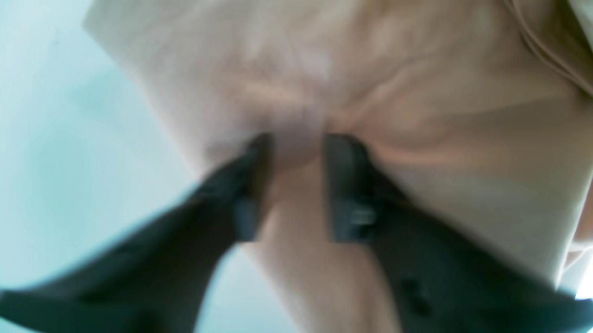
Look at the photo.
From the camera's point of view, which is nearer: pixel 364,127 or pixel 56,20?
pixel 364,127
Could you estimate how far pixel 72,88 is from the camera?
14.1 cm
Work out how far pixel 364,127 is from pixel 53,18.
19.1 cm
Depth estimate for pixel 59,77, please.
14.4 cm
